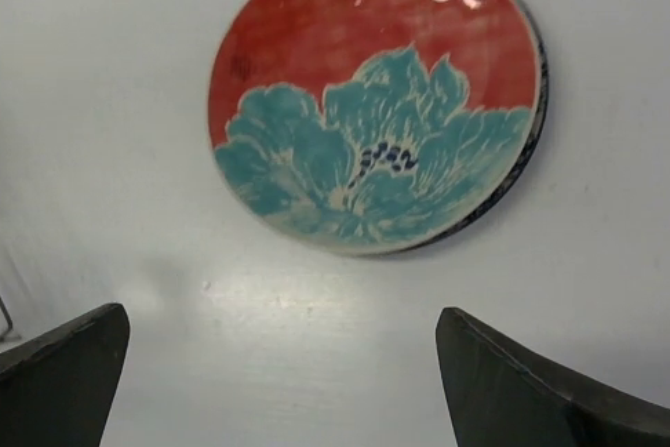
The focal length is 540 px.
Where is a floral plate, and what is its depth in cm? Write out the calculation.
Location: (378, 94)
Edge pixels: (249, 0), (504, 191)
Span in pixels = √((504 - 249)² + (191 - 0)²) = 319 px
Physical span ≈ 21.8 cm
Distance = focal length · physical span / span in pixels = 540 · 21.8 / 319 = 36.9 cm
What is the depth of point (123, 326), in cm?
15.1
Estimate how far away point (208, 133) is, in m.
0.373
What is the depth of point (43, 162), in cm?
45.4
